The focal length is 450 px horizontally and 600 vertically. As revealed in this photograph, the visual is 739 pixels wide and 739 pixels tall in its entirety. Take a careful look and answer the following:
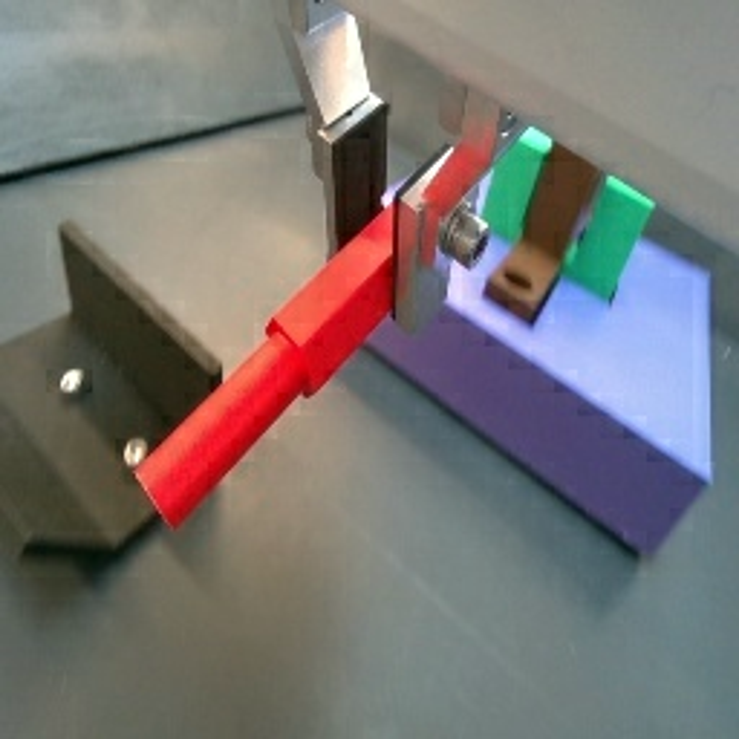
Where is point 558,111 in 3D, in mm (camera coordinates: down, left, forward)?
(-29, -30, 68)

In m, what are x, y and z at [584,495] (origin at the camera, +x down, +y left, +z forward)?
(0.053, -0.125, 0.250)

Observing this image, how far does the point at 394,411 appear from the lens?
0.909 ft

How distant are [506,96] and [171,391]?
18.8 cm

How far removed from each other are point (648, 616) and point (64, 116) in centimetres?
48.5

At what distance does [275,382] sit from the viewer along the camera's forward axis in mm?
130

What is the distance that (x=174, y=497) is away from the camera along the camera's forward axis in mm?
122

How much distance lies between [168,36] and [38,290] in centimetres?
27.9

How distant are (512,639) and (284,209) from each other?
12.52 inches

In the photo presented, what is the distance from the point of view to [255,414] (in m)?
0.130

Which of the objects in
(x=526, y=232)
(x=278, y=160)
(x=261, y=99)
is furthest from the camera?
(x=261, y=99)

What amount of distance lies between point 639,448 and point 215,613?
209 mm

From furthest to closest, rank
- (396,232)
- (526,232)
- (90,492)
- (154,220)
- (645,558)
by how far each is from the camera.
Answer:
(154,220)
(526,232)
(645,558)
(90,492)
(396,232)

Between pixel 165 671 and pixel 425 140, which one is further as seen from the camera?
pixel 425 140

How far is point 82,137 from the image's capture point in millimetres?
376

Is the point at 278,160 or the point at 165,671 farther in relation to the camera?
the point at 278,160

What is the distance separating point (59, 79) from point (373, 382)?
1.082 ft

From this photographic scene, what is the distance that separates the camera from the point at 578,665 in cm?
20.2

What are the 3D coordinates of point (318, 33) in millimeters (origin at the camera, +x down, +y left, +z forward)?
(-70, 12, 123)

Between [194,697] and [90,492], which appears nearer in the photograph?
[194,697]

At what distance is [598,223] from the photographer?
291 millimetres

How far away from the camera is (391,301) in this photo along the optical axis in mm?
146

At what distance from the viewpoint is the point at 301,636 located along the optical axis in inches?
7.24
